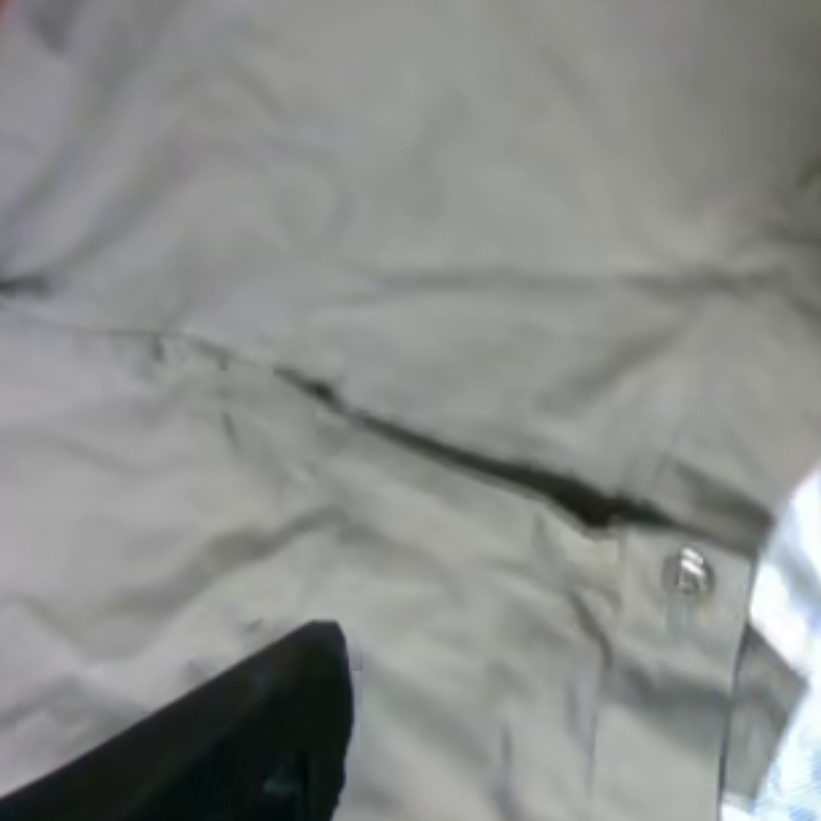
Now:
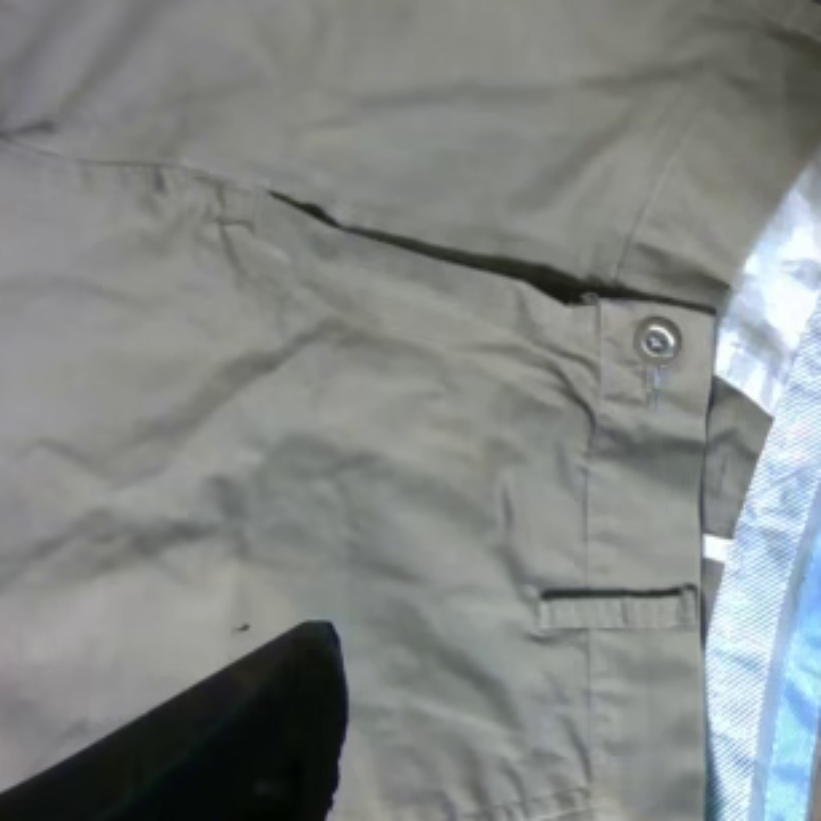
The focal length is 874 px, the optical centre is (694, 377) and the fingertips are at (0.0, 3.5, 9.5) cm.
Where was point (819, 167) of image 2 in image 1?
out of view
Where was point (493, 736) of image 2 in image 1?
out of view
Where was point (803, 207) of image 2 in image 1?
out of view
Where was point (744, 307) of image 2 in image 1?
[788, 548]
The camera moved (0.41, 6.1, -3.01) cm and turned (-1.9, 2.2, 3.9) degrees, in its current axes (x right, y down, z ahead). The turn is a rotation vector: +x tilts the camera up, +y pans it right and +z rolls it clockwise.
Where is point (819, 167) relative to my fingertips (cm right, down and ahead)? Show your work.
In image 1: out of view, so can't triangulate
Depth ≈ 26.6 cm
Right of the camera = (x - centre x) · depth / focal length = (819 - 694) · 26.6 / 874 = 3.8 cm
Down from the camera = (y - centre y) · depth / focal length = (167 - 377) · 26.6 / 874 = -6.4 cm
Offset = (right, down, depth) - fingertips = (3.8, -6.4, 26.6) - (0.0, 3.5, 9.5) = (3.8, -9.9, 17.1) cm
Would the fingertips close on that exact spot? no
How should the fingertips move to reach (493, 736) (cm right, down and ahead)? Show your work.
In image 1: out of view, so can't triangulate
Depth ≈ 28.8 cm
Right of the camera = (x - centre x) · depth / focal length = (493 - 694) · 28.8 / 874 = -6.6 cm
Down from the camera = (y - centre y) · depth / focal length = (736 - 377) · 28.8 / 874 = 11.8 cm
Offset = (right, down, depth) - fingertips = (-6.6, 11.8, 28.8) - (0.0, 3.5, 9.5) = (-6.6, 8.3, 19.3) cm
Would the fingertips close on that exact spot? no
